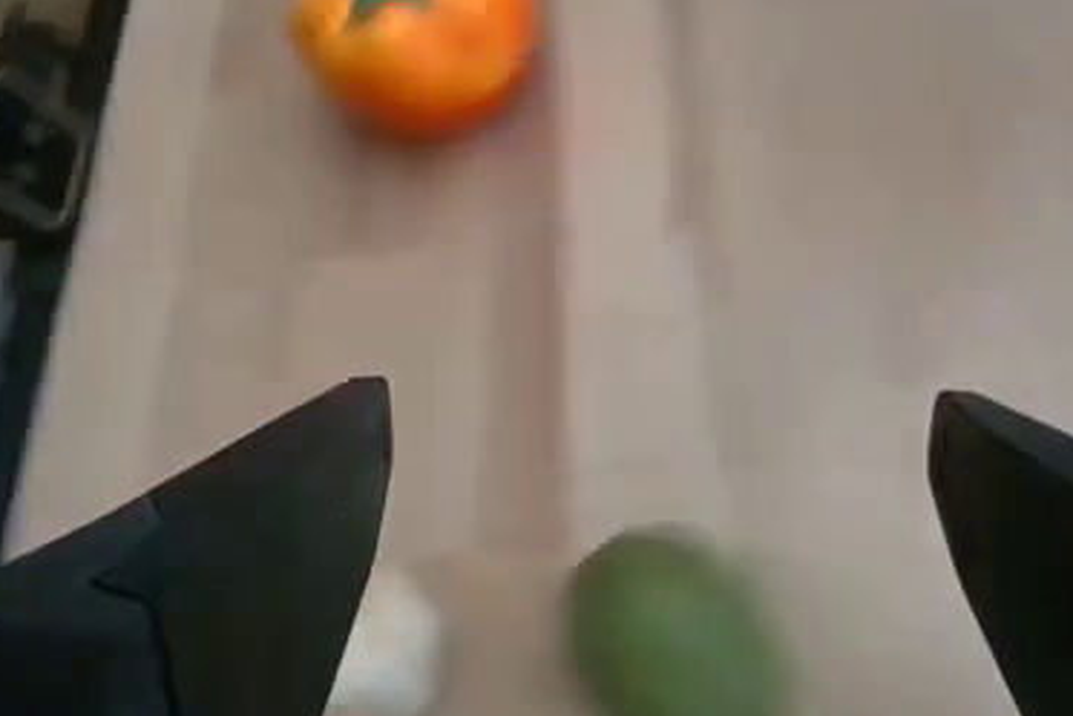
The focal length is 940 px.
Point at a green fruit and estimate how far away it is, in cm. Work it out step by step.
Position in the image: (677, 654)
Endpoints: (573, 651), (781, 651)
Size in the image = 781 − 573 = 208 px
True size ≈ 4.8 cm
Distance from the camera = focal length × true size ÷ size in the image = 940 × 4.8 ÷ 208 = 21.7 cm
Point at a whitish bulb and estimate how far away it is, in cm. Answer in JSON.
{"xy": [389, 671], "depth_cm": 23.0}
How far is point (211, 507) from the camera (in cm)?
7.2
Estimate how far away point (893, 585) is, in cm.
24.2
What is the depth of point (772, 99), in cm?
30.9
